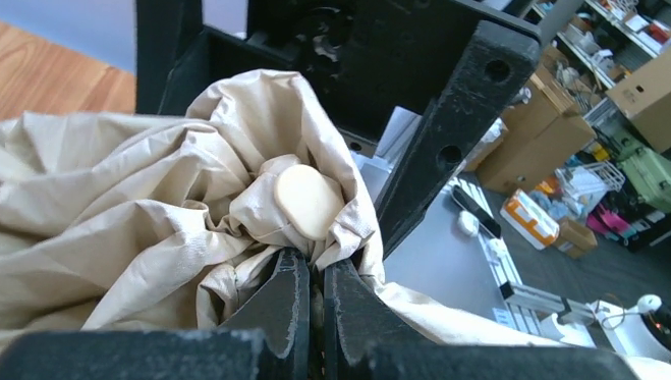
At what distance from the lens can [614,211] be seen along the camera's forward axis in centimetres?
371.5

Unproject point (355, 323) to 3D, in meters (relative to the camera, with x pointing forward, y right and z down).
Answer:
(0.080, 0.004, 0.024)

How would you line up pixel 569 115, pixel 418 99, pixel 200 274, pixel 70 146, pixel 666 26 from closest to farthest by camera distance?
pixel 200 274, pixel 70 146, pixel 418 99, pixel 569 115, pixel 666 26

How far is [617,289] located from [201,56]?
370.0cm

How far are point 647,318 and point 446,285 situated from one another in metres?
0.412

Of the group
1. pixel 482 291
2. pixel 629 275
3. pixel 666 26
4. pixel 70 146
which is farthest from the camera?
pixel 666 26

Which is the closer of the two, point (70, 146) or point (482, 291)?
point (70, 146)

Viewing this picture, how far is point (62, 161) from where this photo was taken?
0.143 meters

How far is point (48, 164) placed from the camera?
0.142 metres

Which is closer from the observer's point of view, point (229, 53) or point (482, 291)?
point (229, 53)

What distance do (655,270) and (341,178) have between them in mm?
4657

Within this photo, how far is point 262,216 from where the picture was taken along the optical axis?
119 millimetres

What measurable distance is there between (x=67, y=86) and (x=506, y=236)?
8.828 ft

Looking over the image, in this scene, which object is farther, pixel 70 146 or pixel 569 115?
pixel 569 115

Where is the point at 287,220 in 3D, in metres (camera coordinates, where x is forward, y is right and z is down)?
(0.120, -0.013, 0.008)

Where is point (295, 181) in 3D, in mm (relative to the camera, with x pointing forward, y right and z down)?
(122, -11, -2)

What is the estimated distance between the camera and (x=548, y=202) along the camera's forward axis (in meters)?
3.319

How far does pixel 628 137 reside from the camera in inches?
150.07

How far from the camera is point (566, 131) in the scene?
2930 millimetres

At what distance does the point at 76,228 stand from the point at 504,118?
3.347 m

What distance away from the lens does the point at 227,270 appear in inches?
4.56

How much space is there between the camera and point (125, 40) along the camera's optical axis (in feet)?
2.441

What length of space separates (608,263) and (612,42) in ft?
7.585
